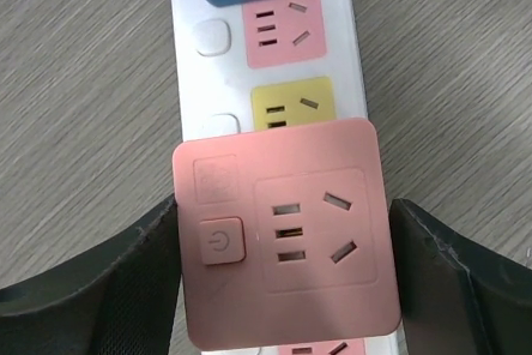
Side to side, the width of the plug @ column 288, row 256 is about 56 mm.
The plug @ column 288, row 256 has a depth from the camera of 125 mm.
